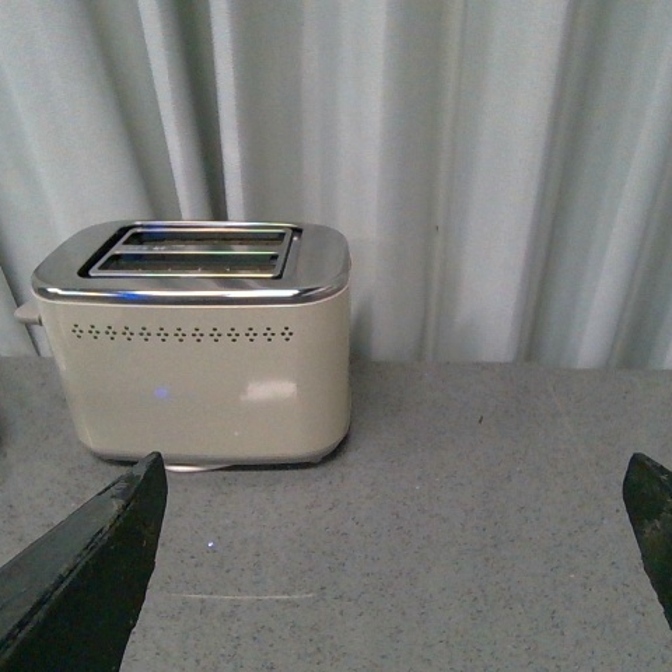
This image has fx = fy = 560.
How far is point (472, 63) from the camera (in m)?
0.535
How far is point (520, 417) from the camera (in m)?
0.565
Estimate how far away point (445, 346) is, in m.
0.699
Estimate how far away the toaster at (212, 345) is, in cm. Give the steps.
Real size ≈ 23.6 cm
Edges: (49, 345), (347, 345)
Size in pixels = 347 - 49 = 298 px
Distance from the camera = focal length * real size / size in pixels = 560 * 23.6 / 298 = 44.3 cm
